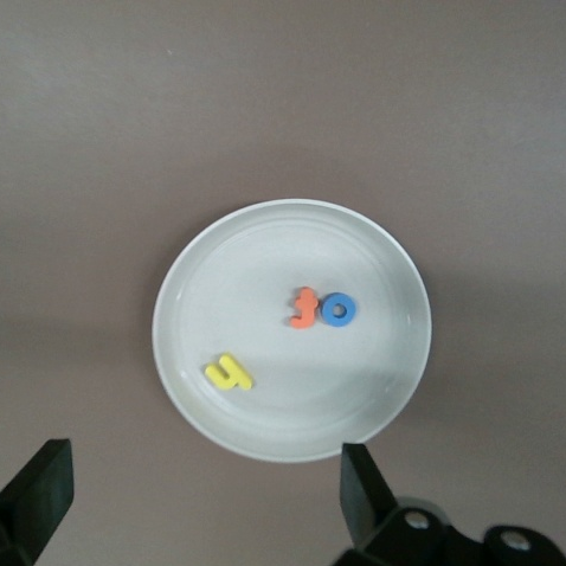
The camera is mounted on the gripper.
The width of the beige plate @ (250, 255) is 19.9 cm.
